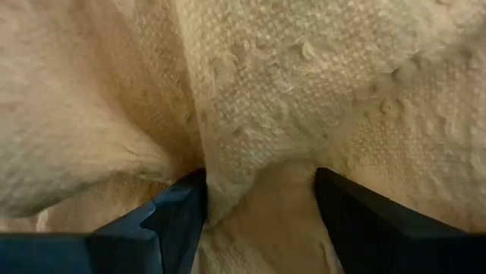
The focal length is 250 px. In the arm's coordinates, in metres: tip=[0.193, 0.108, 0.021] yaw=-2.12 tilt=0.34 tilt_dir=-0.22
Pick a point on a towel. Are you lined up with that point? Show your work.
Towel: at (254, 152)
Where the gripper would land: (266, 179)
Offset right in the picture ≈ -0.003 m
Offset up in the picture ≈ 0.013 m
Picture right, in the arm's axes = (cos(yaw), sin(yaw)) = (cos(-2.12), sin(-2.12)) = (-0.522, -0.853)
Picture up, in the arm's axes = (-sin(yaw), cos(yaw)) = (0.853, -0.522)
Move = offset right × picture right + offset up × picture up = -0.003 × (-0.522, -0.853) + 0.013 × (0.853, -0.522) = (0.013, -0.004) m
Goal = tip + move = (0.193, 0.108) + (0.013, -0.004) = (0.206, 0.104) m
Distance to move = √(0.013² + (-0.004)²) = 0.014 m
Lined up (within 0.02 m)? 0.014 < 0.02, so yes
